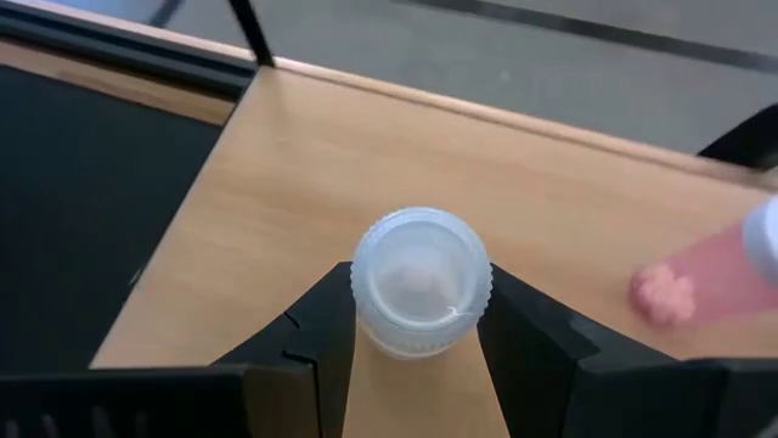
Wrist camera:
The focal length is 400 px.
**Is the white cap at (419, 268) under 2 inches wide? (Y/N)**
Y.

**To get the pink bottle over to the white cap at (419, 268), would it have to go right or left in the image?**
Left.

